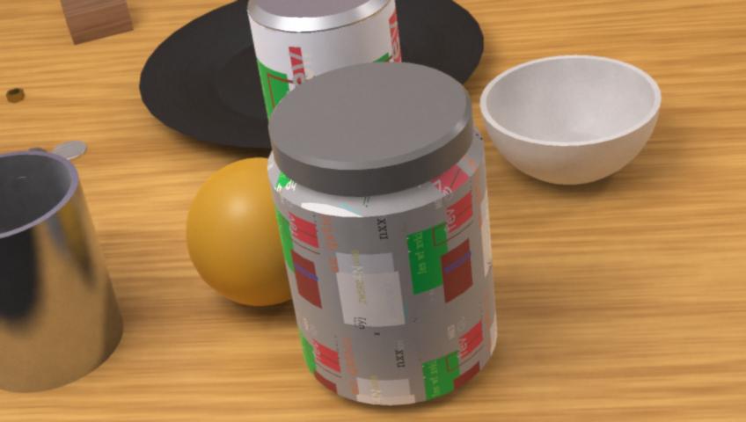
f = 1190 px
> Is the bowl near (x=571, y=115) at a shallower depth than the block near (x=96, y=18)?
yep
> How far does the coin near (x=70, y=149) lie from the point of view of this shot, in centimetres? Tell me briefly.
68.2 centimetres or so.
> When you look at this photo, can you tell me which of the two, pixel (x=265, y=172) or pixel (x=192, y=87), is positioned farther away from the camera that took it? Answer in a sentence.
Pixel (x=192, y=87) is further.
> does pixel (x=398, y=282) sit closer to the lens than the nut near (x=15, y=95) does
yep
> If I'm looking through this camera, how far away is pixel (x=512, y=137), in centimetres? Tell me briefly.
57.1 centimetres from the camera.
> Straight-line distance, the bowl near (x=571, y=115) to pixel (x=265, y=172), in centimetres? Tell me briefly.
Around 19.4 centimetres.
> Estimate the distance from the camera to pixel (x=450, y=252). Give it in centimetres. Tell me briefly.
About 44.5 centimetres.
> What's the depth of pixel (x=351, y=178) in this frame, in centimetres? Tell me briefly.
Somewhere near 42.0 centimetres.
